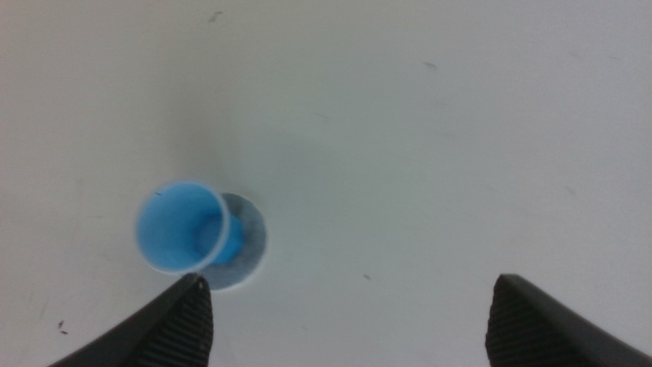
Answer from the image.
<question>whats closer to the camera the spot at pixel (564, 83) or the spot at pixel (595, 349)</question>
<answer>the spot at pixel (595, 349)</answer>
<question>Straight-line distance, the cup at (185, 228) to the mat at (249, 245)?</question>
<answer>5.7 centimetres</answer>
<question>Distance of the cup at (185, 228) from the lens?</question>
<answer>39.5 centimetres</answer>
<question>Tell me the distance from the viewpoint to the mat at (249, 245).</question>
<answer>41.4 centimetres</answer>
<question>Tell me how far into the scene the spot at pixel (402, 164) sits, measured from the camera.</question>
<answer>41.5 centimetres</answer>
